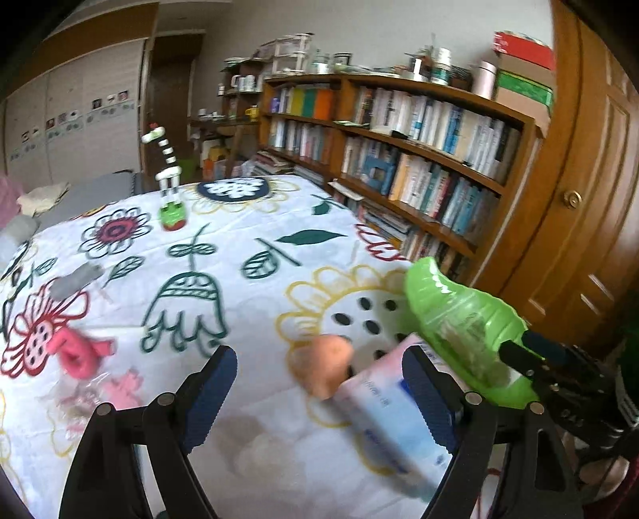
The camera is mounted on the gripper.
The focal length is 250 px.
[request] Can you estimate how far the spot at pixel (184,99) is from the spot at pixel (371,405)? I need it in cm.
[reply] approx. 550.4 cm
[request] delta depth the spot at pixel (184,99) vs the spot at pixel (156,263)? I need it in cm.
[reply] approx. 300.2 cm
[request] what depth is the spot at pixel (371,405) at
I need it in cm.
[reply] approx. 15.0 cm
